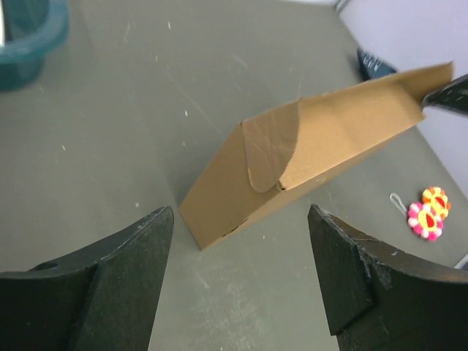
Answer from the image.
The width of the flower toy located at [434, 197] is 6cm.
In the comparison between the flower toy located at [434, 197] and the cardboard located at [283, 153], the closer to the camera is the cardboard.
